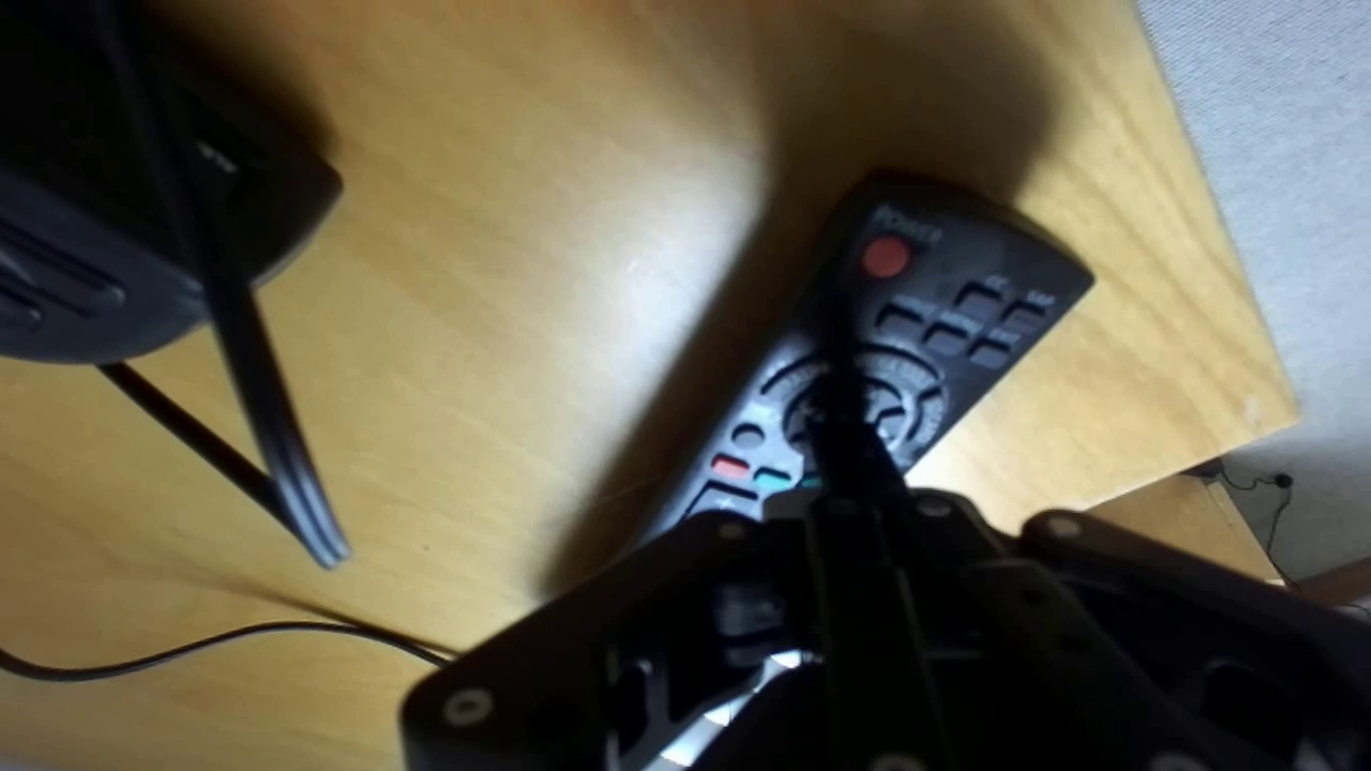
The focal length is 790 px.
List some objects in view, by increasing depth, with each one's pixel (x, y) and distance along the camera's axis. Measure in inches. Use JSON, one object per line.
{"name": "black electronic device", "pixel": [145, 200], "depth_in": 4.4}
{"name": "black remote control", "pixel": [944, 288], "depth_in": 5.6}
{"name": "black cable", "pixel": [184, 426], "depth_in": 6.1}
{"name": "black cable", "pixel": [10, 663], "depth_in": 8.7}

